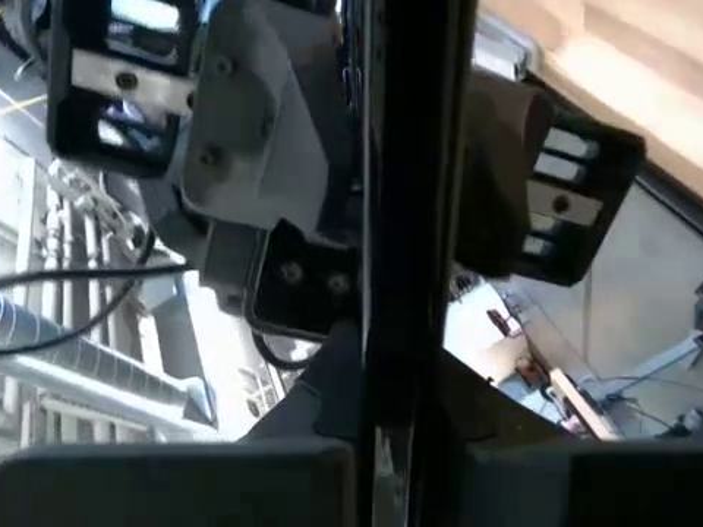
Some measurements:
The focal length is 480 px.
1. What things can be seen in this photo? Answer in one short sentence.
Dark gripper parts, a long glossy black object, cables, a shiny metal duct, pipes and a wooden surface are in view.
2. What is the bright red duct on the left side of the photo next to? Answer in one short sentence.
The duct on the left is silvery rather than bright red, and it is next to some pipes.
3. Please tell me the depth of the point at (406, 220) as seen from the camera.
Along the camera's viewing axis, the point at (406, 220) is 6 cm out.
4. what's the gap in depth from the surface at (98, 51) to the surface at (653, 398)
The surface at (653, 398) is more remote from the camera than the surface at (98, 51) by 259 cm.
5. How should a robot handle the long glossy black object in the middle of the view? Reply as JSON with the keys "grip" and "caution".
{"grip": "hold it gently but firmly by its opposite sides", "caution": "avoid squeezing hard or scratching its shiny surface"}
